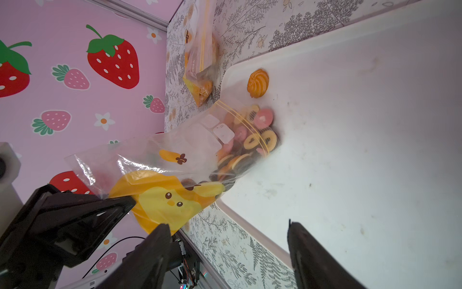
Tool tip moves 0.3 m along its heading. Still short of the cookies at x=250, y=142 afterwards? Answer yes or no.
No

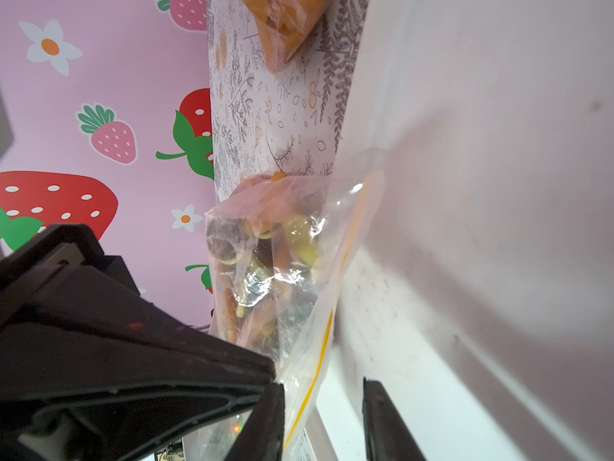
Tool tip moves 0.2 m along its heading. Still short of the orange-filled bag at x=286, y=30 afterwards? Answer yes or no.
No

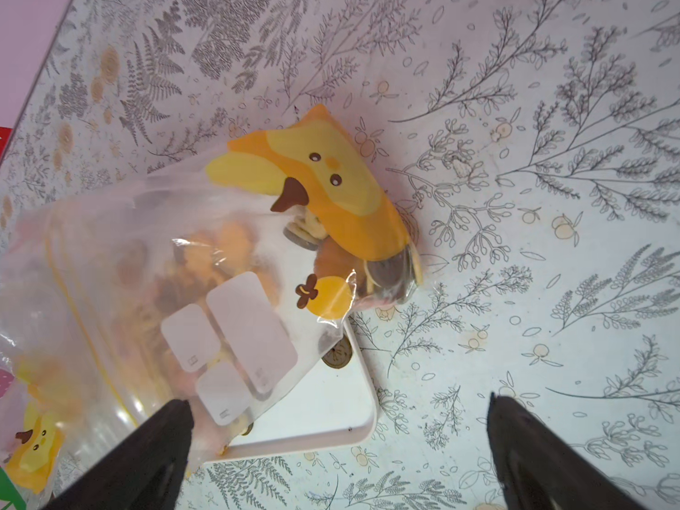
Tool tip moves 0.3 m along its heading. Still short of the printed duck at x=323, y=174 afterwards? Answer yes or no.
No

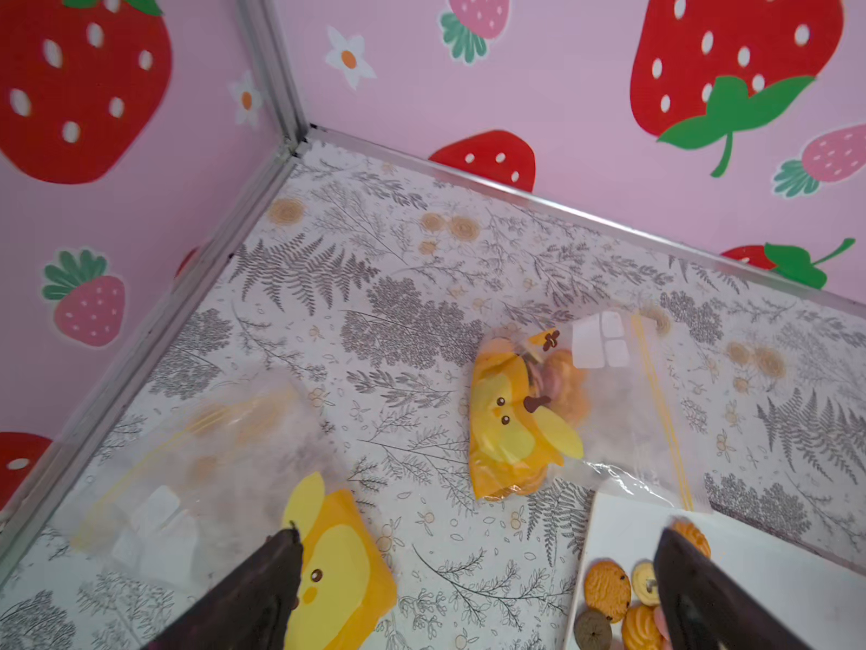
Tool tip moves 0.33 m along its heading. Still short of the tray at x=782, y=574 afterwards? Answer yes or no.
No

